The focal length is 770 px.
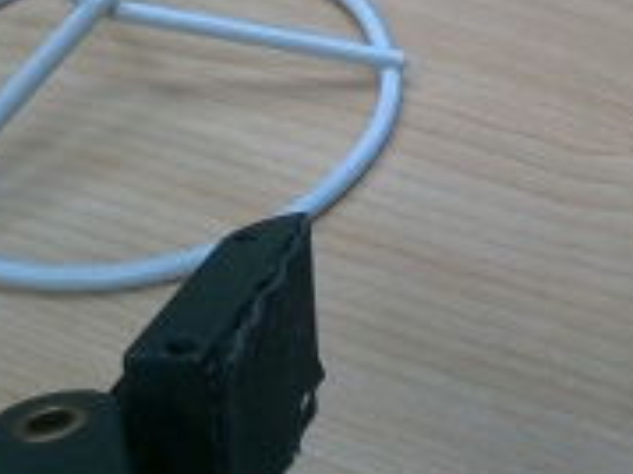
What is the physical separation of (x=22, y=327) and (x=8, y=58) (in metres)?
0.094

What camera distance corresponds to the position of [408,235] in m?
0.176

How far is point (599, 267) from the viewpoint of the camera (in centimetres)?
16.4

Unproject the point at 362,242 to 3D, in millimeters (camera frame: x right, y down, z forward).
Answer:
(11, 1, 176)

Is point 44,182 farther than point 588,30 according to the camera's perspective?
No

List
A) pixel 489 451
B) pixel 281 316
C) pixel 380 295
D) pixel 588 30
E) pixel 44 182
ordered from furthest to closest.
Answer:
pixel 588 30 > pixel 44 182 > pixel 380 295 > pixel 489 451 > pixel 281 316

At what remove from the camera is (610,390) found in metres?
0.145

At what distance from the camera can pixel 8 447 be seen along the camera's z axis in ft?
0.220

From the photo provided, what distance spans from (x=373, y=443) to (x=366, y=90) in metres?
0.102

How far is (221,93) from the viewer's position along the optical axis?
0.704 ft

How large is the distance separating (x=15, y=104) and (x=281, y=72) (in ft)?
0.215

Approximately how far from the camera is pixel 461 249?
0.563ft

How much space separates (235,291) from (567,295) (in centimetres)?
10.1

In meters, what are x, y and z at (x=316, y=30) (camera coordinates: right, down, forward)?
(0.001, -0.061, 0.229)

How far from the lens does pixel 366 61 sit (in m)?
0.209

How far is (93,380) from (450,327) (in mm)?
70

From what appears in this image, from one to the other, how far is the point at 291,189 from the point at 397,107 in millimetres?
38

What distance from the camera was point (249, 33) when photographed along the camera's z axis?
8.08 inches

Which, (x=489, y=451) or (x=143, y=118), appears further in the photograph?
(x=143, y=118)

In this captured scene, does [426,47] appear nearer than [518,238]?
No

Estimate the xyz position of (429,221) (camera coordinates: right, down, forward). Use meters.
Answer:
(0.027, -0.004, 0.178)

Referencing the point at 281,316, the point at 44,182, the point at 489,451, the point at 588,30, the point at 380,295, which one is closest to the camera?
the point at 281,316

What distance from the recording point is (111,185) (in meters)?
0.195
